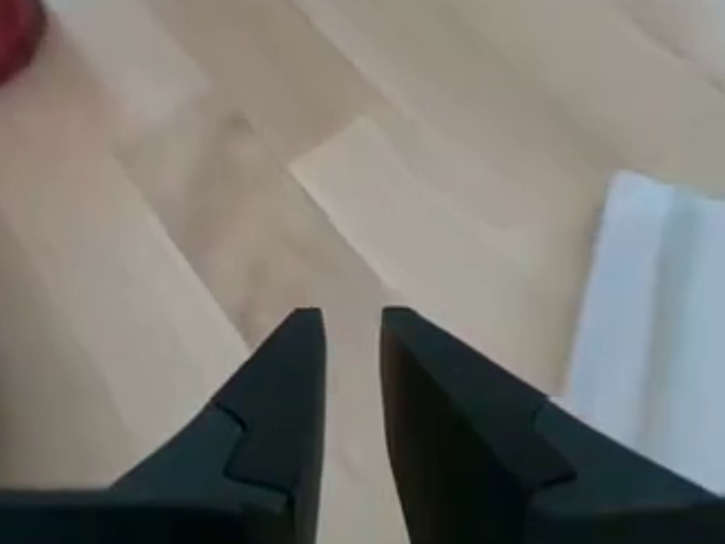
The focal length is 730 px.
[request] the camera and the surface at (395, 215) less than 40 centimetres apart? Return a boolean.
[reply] True
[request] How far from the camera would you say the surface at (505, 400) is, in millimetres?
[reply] The depth is 81 millimetres.
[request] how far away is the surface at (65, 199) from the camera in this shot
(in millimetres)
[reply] 231 millimetres.
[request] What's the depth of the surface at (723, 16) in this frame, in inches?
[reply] The depth is 10.5 inches.
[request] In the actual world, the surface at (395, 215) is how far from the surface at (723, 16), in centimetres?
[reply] Around 14.3 centimetres, point to point.
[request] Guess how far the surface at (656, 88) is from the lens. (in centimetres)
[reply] Close to 25.4 centimetres.
